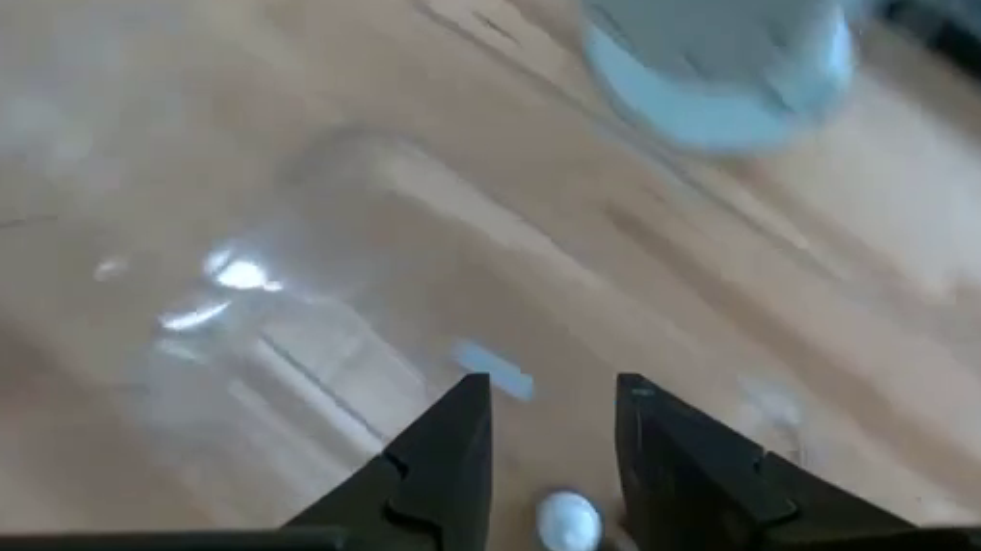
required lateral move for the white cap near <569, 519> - right
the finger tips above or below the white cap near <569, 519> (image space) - above
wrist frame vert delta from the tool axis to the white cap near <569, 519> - 9.2 centimetres down
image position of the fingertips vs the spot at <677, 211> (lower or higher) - lower
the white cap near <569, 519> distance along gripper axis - 7.6 centimetres
